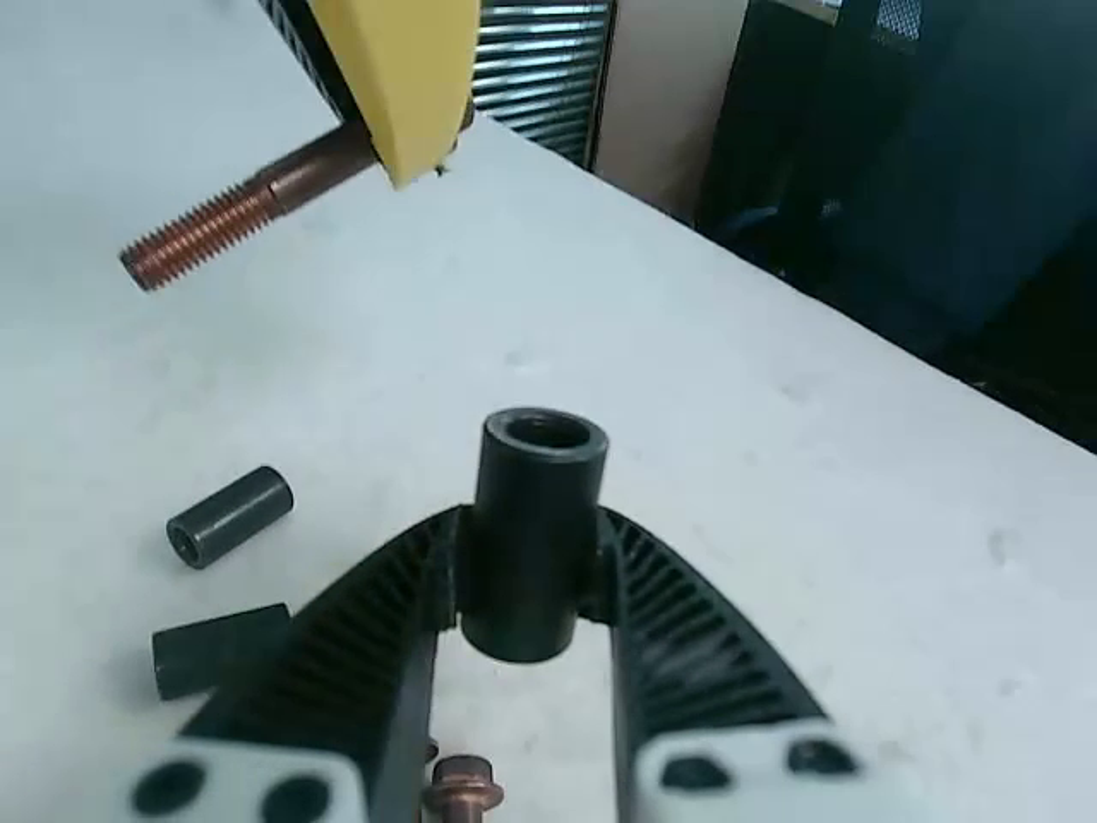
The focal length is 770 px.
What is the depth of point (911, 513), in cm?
32.7
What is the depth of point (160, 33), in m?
0.575
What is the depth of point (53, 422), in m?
0.266
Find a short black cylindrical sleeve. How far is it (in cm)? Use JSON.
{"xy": [545, 458], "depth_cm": 11.6}
